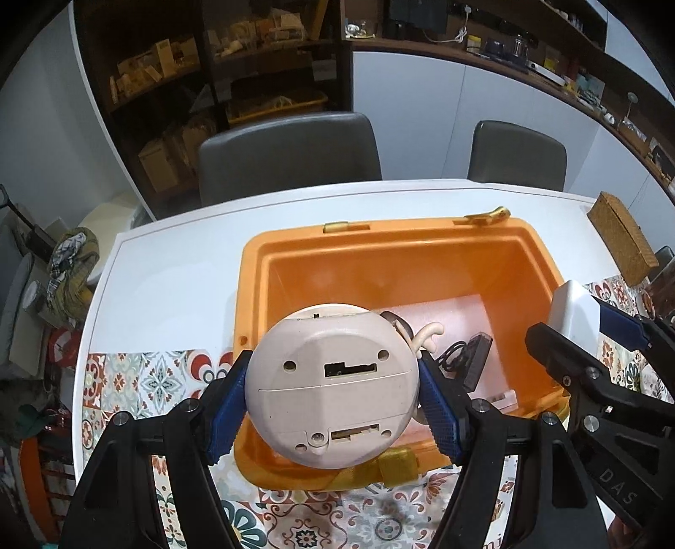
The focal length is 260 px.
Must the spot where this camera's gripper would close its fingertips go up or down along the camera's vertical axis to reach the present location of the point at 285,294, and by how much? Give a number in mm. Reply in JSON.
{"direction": "up", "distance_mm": 27}

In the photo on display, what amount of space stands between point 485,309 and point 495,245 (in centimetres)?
11.3

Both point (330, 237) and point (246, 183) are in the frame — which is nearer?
point (330, 237)

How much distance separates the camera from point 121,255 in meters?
0.415

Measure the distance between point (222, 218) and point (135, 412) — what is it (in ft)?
1.207

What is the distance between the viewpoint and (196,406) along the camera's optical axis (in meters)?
0.071

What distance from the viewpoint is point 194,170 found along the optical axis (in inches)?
35.07

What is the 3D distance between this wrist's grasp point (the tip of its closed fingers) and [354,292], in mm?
151

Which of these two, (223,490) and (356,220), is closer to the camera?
(223,490)

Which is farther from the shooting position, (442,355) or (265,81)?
(265,81)

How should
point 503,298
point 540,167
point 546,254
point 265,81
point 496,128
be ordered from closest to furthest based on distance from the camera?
point 546,254, point 503,298, point 496,128, point 540,167, point 265,81

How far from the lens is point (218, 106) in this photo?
651 mm

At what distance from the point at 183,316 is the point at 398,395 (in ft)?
1.154

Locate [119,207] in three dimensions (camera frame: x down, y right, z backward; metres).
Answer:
(-0.403, -1.095, -0.933)

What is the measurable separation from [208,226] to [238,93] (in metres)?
0.858

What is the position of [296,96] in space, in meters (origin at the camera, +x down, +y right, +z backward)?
(-0.715, -0.144, -0.777)

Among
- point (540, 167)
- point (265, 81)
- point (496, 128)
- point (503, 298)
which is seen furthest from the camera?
point (265, 81)

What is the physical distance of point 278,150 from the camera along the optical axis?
45.5 cm

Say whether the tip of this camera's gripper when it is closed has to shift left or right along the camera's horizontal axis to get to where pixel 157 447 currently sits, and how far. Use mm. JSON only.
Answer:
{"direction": "left", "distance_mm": 56}

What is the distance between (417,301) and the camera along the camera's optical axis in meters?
0.316

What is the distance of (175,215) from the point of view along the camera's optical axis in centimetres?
94.1

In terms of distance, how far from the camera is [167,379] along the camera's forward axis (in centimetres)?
28.6

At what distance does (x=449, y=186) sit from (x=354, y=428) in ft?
1.724

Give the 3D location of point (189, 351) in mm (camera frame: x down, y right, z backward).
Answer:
(88, -200, -309)

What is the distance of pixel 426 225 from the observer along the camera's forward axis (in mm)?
216

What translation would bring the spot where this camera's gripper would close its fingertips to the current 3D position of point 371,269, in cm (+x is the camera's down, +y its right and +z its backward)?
(-5.2, 3.5, -11.5)

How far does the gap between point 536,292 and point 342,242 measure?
20.5cm
